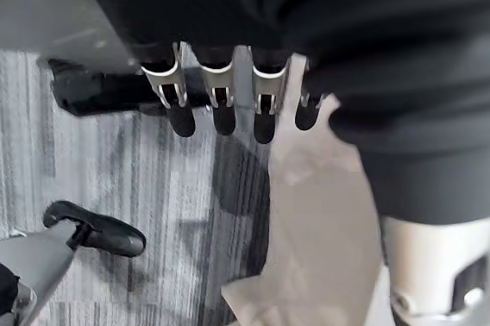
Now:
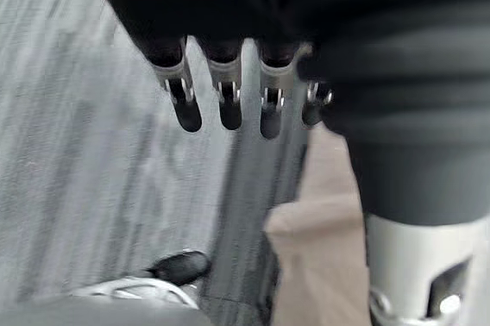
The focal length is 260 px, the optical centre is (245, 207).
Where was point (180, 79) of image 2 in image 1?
on the gripper
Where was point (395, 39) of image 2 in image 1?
on the gripper
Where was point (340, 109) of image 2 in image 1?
on the gripper
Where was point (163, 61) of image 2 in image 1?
on the gripper
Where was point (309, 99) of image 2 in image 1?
on the gripper
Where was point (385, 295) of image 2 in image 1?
on the gripper
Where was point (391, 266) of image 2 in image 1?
on the gripper
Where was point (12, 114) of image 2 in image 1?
out of view
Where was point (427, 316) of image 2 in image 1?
on the gripper
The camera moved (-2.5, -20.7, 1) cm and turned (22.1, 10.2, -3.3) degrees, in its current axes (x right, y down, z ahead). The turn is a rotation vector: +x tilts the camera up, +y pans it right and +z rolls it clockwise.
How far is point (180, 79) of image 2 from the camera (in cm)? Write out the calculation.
In image 1: it moves with the camera, so can't triangulate
Depth by eye ≈ 13.3 cm
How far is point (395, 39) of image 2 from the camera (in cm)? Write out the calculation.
In image 1: it moves with the camera, so can't triangulate
Depth by eye ≈ 4.3 cm
